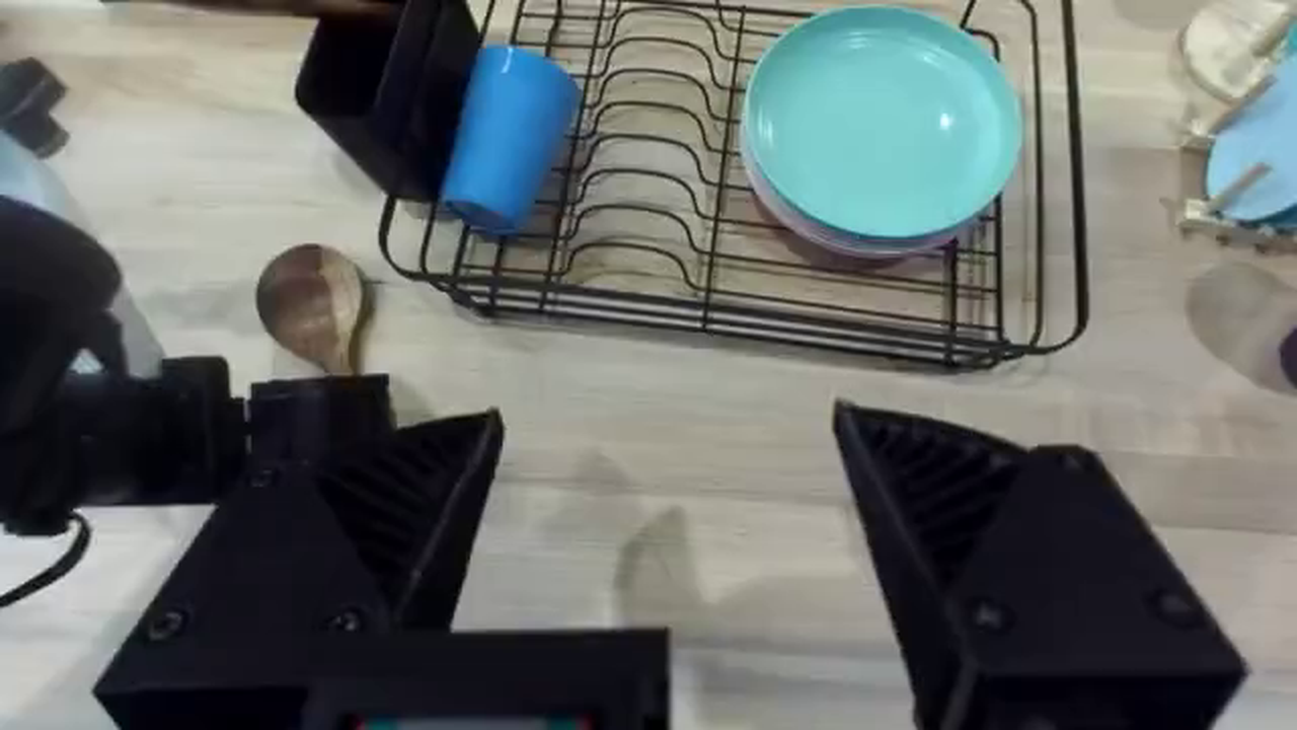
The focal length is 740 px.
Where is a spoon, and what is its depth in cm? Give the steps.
Location: (313, 311)
Opposite edges: (299, 356), (324, 248)
Size in pixels = sqrt((324 - 299)**2 + (356 - 248)**2) = 111 px
Actual size ~ 7.7 cm
Distance from the camera = focal length * actual size / size in pixels = 740 * 7.7 / 111 = 51.3 cm
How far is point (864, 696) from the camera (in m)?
0.428
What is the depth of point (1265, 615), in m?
0.435
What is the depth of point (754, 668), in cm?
43.5
